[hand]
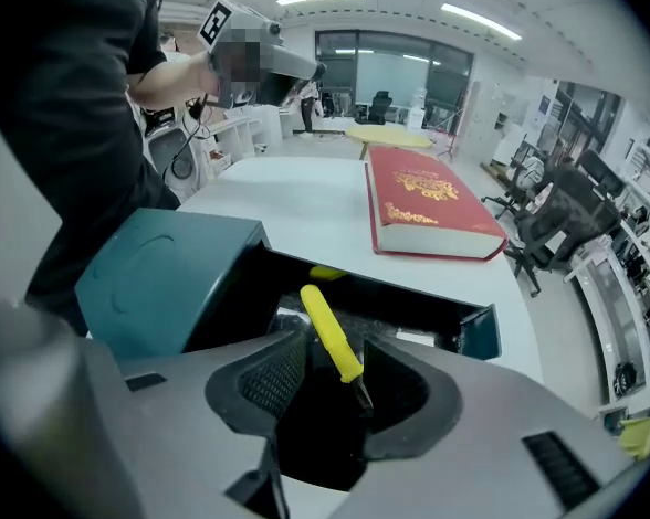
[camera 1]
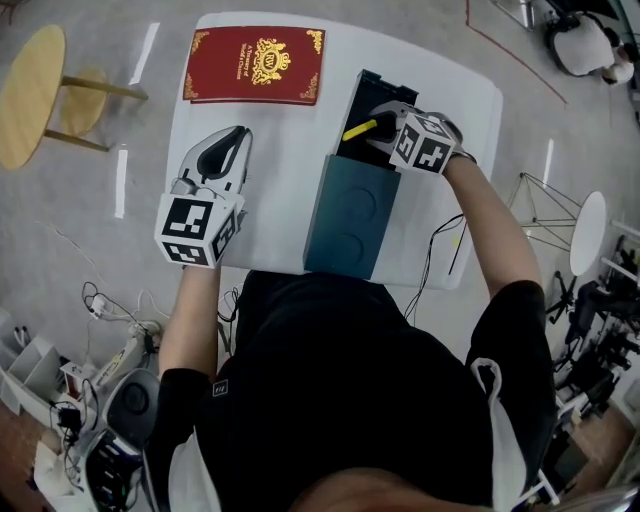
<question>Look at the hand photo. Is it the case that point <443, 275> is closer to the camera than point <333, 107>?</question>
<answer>yes</answer>
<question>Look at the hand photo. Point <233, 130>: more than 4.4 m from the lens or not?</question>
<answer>no</answer>
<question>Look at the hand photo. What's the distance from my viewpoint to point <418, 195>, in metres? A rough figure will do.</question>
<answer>~0.2 m</answer>
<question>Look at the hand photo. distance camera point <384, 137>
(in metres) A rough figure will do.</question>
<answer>~0.8 m</answer>
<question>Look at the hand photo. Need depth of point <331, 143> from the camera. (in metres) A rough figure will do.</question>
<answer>~3.0 m</answer>
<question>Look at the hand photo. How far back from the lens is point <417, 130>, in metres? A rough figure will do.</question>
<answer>~2.9 m</answer>
